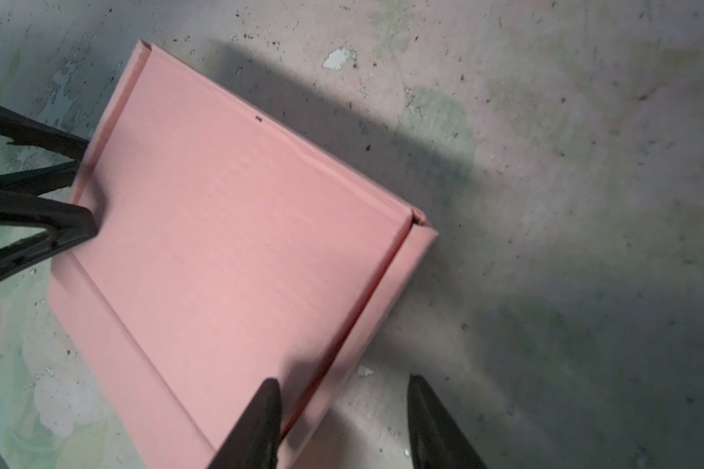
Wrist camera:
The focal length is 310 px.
Judging by eye, the peach box at pixel (x=240, y=274) is 4.4 inches from the camera.
To grasp the peach box at pixel (x=240, y=274), the jaws have to slide left.
In the wrist camera image, the vertical offset of the peach box at pixel (x=240, y=274) from the gripper's pointing line is 0.8 inches up.
